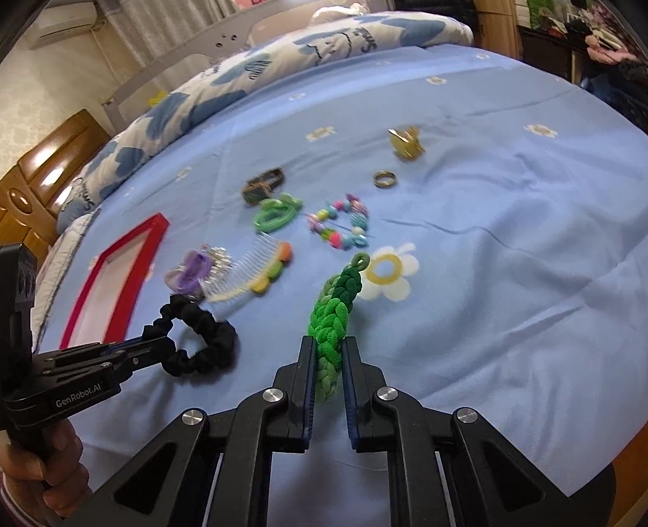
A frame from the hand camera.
1. Find the real distance, not the image one, between the spot at (278, 70) and the spot at (368, 136).
66.5 centimetres
2. How far does the camera sit from the spot at (306, 234)?
24.5 centimetres
3. From this vantage point, how far off is the spot at (119, 241)?
40.3 centimetres
4. Work out how far the spot at (365, 76) is from the camera's viewpoint.
57.4 centimetres
5. Which sits closer to the camera, the spot at (381, 136) or the spot at (278, 70), in this frame?
The spot at (381, 136)
